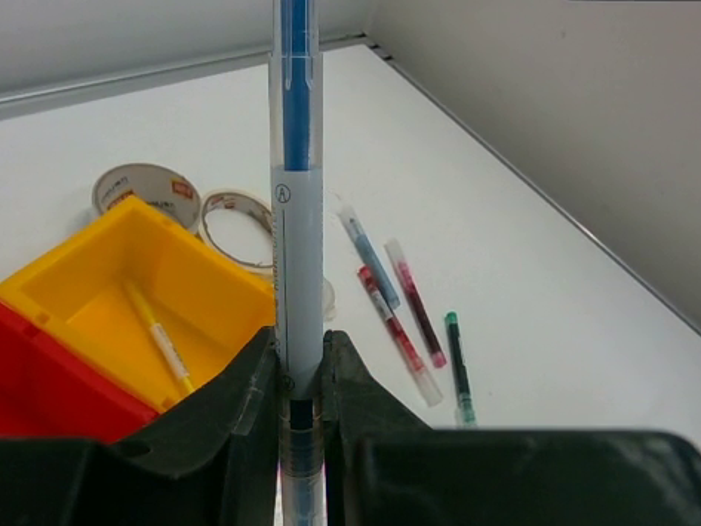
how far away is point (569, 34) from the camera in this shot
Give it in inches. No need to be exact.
Maybe 30 in.
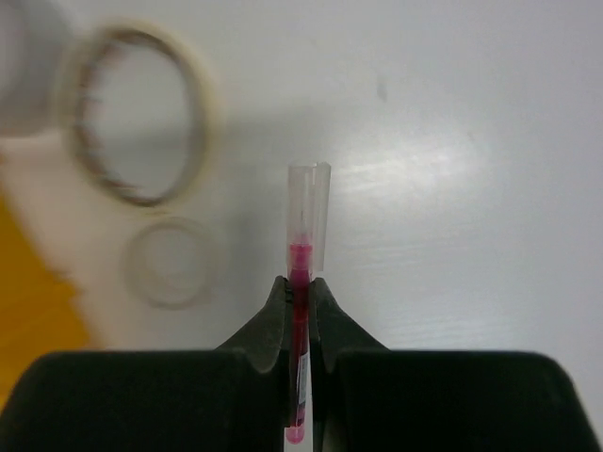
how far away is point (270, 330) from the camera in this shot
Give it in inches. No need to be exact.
Maybe 4 in.
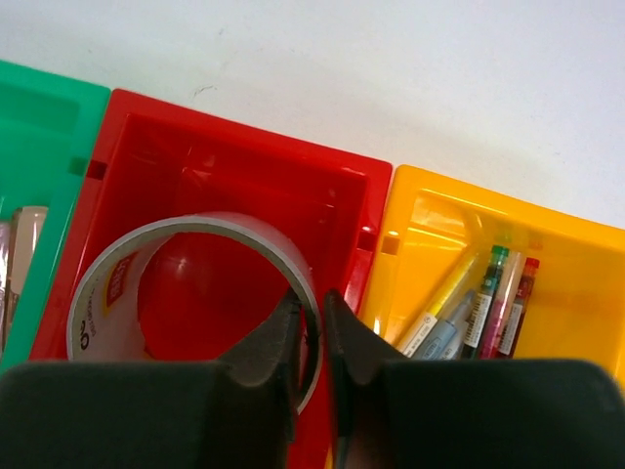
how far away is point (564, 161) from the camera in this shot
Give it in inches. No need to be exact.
Maybe 10 in.
